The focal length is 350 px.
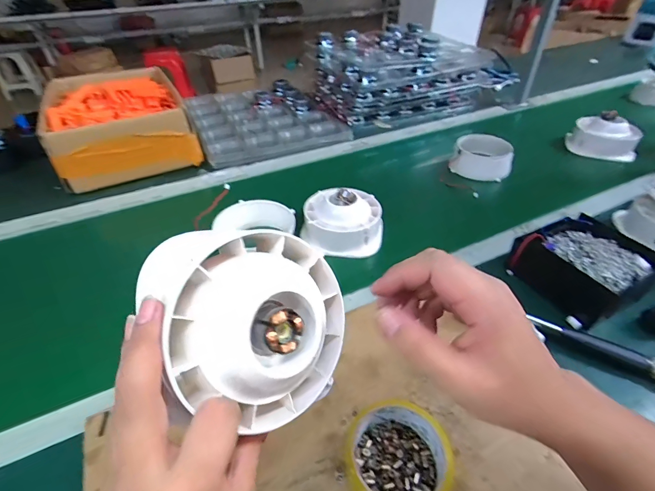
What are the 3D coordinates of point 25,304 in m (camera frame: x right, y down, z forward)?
(-0.573, 0.112, 0.662)

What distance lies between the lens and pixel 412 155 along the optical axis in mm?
1179

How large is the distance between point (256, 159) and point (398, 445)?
0.651 metres

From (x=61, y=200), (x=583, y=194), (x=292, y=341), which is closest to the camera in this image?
(x=292, y=341)

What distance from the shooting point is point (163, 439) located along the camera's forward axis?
178mm

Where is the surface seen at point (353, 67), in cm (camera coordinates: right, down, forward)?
(6.9, -47.8, 93.6)

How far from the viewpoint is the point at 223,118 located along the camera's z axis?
0.971m

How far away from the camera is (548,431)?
8.02 inches

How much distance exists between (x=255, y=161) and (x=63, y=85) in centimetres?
56.2

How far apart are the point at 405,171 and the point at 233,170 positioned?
0.679 m

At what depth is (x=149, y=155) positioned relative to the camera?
0.737 m

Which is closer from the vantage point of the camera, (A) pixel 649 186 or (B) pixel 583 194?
(A) pixel 649 186

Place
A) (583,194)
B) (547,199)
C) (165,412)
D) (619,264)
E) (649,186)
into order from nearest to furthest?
(165,412)
(619,264)
(649,186)
(583,194)
(547,199)

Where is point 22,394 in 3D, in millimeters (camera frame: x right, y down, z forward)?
(-543, 264, 621)

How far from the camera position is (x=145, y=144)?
723 mm

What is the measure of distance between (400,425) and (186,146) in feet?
2.252

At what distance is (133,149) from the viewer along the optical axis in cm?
71.5

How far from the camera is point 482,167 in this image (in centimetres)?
75.2

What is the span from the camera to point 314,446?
34.7 cm

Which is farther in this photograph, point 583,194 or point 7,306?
point 583,194

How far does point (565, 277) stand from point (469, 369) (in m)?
0.349

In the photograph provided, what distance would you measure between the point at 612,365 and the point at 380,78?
0.803 meters

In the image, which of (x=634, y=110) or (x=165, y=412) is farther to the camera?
(x=634, y=110)
